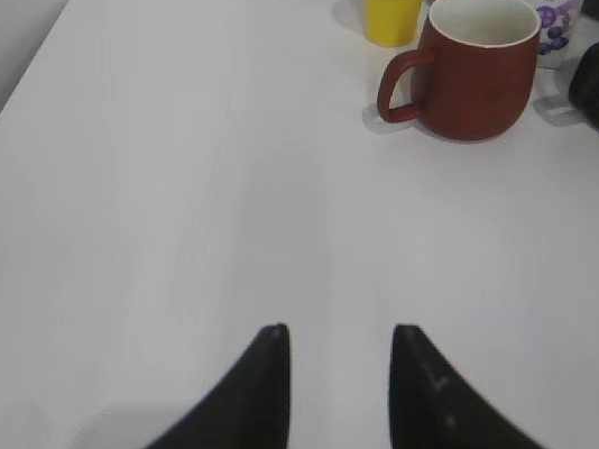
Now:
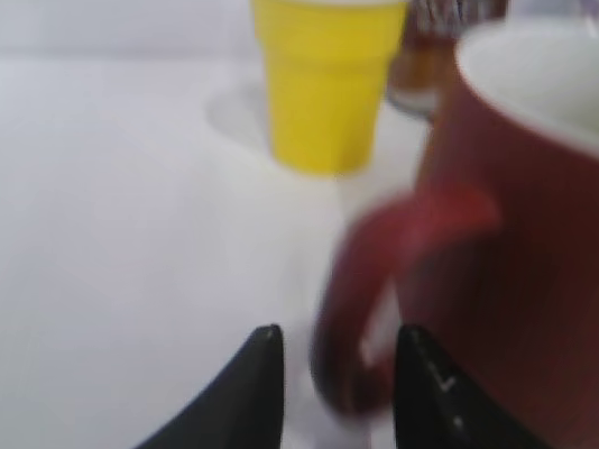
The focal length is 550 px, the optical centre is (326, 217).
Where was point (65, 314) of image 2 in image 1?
[292, 98]
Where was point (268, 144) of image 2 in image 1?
[365, 30]
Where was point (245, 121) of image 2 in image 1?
[353, 18]
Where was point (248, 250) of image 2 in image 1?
[356, 79]
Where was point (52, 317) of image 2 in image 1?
[287, 99]
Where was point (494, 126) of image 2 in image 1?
[433, 32]
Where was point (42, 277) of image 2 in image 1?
[280, 86]
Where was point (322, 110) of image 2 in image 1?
[391, 16]
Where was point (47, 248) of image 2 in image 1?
[278, 76]
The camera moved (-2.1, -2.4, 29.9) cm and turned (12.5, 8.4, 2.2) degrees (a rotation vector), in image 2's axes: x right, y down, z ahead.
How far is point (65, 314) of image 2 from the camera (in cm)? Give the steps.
Same point in image 1: (292, 98)
Lens distortion: small
Without the rotation = (292, 98) rotated by (-12.5, -8.4, -2.2) degrees = (209, 222)
Parallax in x = 209 - 65 = 144 px
Pixels from centre = 209 - 326 = -117 px
Depth = (focal length * move right - pixels from centre * move ahead) / parallax = (550 * (-2.1) - (-117) * 29.9) / 144 = (-1155 - (-3498.3)) / 144 = 2343.3 / 144 = 16.3 cm
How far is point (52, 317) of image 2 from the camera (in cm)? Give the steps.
Same point in image 1: (287, 99)
Lens distortion: small
Without the rotation = (287, 99) rotated by (-12.5, -8.4, -2.2) degrees = (204, 223)
Parallax in x = 204 - 52 = 152 px
Pixels from centre = 204 - 326 = -122 px
Depth = (focal length * move right - pixels from centre * move ahead) / parallax = (550 * (-2.1) - (-122) * 29.9) / 152 = (-1155 - (-3647.8)) / 152 = 2492.8 / 152 = 16.4 cm
